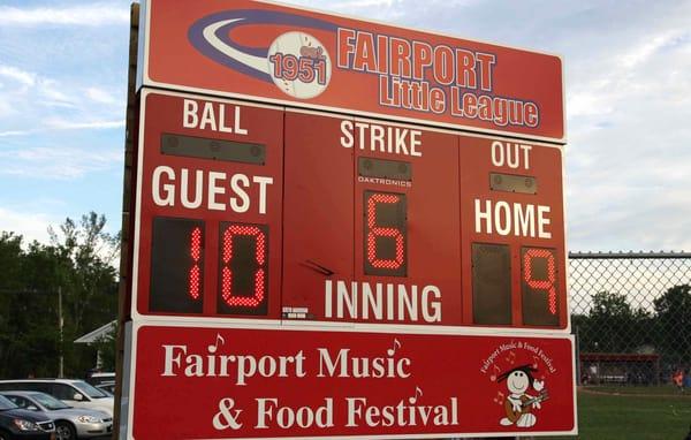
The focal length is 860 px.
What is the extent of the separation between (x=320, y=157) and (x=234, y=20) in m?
1.12

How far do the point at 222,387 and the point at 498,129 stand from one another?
2919 millimetres

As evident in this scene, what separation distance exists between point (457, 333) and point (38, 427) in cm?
1233

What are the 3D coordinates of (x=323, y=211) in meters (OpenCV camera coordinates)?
(-0.15, -0.06, 5.88)

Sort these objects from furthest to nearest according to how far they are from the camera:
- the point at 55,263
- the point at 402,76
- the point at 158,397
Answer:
1. the point at 55,263
2. the point at 402,76
3. the point at 158,397

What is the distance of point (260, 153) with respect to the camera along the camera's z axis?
19.0 ft

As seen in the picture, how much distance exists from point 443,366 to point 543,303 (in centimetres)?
100

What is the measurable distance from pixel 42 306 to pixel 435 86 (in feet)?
208

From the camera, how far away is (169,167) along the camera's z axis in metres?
5.49

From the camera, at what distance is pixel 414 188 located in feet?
20.4

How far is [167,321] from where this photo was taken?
529 cm

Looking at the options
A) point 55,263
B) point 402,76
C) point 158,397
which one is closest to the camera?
point 158,397

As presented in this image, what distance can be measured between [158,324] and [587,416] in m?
17.1

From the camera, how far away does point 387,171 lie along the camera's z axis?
6172 millimetres

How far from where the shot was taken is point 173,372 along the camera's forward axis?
17.3ft

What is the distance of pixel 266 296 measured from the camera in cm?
559

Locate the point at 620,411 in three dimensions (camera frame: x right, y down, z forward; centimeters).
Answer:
(710, 496, 2220)

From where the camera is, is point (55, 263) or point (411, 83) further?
point (55, 263)

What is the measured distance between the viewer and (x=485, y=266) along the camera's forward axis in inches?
251

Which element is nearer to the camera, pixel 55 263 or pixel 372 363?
pixel 372 363

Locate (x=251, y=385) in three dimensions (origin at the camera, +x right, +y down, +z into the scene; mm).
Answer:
(-602, 1060, 5508)

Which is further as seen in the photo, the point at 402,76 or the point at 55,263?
the point at 55,263

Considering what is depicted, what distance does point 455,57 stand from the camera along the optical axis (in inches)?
262
